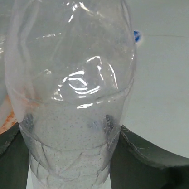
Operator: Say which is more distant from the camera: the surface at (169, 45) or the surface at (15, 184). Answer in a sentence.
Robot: The surface at (169, 45) is the more distant one.
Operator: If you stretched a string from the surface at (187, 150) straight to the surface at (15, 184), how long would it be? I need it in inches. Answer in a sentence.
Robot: That's roughly 13 in.
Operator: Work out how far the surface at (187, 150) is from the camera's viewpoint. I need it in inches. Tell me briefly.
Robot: About 13 in.
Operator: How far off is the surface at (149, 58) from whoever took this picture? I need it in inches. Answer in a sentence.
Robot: It's 15 in away.
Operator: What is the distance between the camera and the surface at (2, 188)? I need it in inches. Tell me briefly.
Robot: Looks like 3 in.
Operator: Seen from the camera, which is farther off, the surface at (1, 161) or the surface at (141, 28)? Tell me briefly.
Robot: The surface at (141, 28), by depth.
